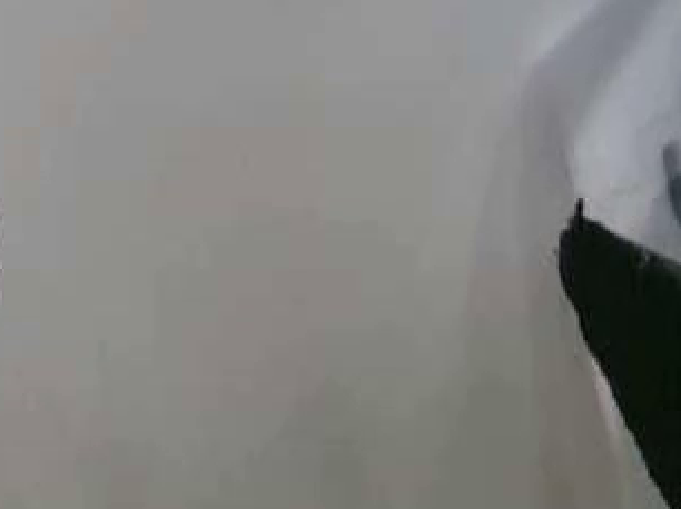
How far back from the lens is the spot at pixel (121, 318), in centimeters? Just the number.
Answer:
35.7
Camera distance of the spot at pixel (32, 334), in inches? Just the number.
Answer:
13.7
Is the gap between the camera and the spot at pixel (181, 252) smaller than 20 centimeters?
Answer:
no
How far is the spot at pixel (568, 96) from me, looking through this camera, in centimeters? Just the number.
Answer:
36.2
